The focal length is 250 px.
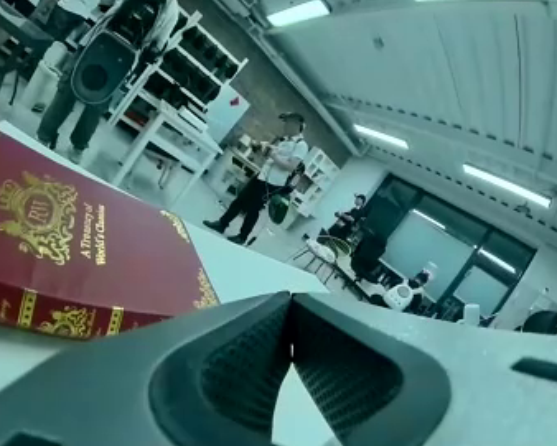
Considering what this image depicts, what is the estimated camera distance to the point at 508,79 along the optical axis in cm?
146.4

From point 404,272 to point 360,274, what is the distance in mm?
827

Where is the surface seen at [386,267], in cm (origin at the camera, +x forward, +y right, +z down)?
(452.2, 201.5, 88.8)

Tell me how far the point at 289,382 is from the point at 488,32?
2511 mm

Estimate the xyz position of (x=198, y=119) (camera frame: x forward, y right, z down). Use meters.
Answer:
(1.994, -0.713, -0.892)

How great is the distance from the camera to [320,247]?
3.139m

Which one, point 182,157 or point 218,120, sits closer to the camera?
point 182,157

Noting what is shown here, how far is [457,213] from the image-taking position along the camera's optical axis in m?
3.873

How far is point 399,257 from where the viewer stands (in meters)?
4.413

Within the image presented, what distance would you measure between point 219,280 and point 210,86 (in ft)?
11.984

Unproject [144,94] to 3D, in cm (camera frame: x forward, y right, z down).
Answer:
(281.7, -184.2, -166.0)

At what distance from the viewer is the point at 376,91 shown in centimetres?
331.7

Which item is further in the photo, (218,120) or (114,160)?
(218,120)

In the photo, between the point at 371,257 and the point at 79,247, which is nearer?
the point at 79,247

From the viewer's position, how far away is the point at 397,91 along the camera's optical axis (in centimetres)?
294.3

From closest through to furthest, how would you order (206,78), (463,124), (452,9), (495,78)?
(452,9) → (495,78) → (463,124) → (206,78)

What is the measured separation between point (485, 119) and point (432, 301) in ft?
9.984

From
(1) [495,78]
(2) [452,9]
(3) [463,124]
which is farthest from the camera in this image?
(3) [463,124]

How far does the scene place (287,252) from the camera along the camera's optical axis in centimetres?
393.7

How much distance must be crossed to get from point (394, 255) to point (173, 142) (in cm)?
420.6

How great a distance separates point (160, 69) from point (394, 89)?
130.30 inches

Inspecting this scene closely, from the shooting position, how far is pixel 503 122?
6.438 ft

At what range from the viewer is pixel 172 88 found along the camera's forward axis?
2.854 meters
